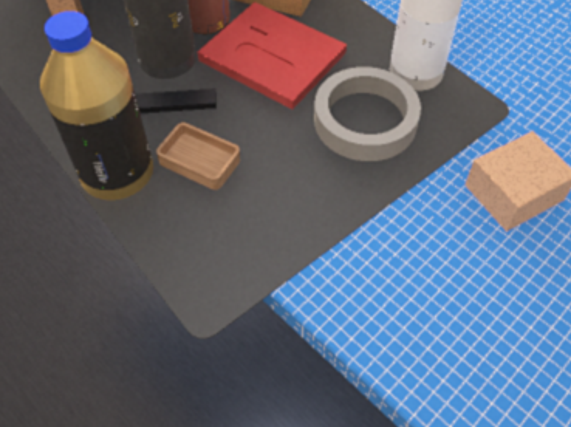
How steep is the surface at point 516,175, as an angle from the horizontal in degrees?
0
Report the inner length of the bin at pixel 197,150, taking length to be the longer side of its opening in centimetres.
6.2
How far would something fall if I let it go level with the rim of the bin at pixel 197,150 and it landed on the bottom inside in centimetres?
1.3
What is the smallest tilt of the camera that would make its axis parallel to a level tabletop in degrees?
57
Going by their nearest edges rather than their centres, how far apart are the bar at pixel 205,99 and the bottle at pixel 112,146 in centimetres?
3.4
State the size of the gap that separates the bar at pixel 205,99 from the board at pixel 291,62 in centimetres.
2.7
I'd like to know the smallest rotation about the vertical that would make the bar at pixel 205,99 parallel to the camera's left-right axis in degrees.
5
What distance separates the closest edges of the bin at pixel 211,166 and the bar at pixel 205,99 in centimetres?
3.0
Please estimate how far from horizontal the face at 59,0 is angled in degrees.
90
